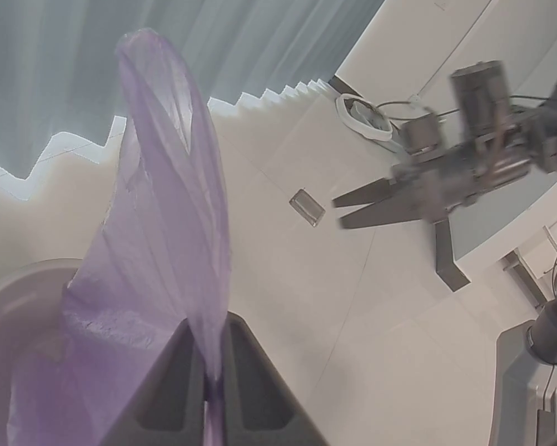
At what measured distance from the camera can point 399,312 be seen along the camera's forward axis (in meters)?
0.958

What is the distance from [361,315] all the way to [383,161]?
1.071 meters

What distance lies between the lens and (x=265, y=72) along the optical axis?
1028mm

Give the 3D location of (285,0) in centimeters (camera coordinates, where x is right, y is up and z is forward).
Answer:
(5.6, 67.7, 74.3)

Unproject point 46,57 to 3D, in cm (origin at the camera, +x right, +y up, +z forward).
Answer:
(-38.4, 27.4, 32.9)

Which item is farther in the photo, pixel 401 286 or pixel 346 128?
pixel 346 128

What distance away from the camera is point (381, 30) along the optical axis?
168.5 cm

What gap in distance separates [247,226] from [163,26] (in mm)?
547

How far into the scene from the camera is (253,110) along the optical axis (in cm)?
117.3

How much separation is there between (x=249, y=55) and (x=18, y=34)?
0.722 m

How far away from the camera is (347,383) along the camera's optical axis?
0.686 meters

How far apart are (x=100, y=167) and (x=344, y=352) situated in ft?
2.518

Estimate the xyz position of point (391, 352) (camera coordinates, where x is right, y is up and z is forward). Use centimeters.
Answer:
(33.8, -38.1, 83.5)

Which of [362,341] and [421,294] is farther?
[421,294]

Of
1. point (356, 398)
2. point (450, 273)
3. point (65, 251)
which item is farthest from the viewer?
point (450, 273)

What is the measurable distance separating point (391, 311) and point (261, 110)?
0.929 metres

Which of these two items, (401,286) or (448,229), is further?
(448,229)

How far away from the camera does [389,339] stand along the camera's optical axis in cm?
85.9

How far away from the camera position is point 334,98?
1873 millimetres

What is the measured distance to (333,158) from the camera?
4.301ft

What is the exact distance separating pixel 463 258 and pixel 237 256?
100.7cm

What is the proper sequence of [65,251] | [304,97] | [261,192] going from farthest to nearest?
[304,97]
[261,192]
[65,251]

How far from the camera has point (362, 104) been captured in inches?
74.31
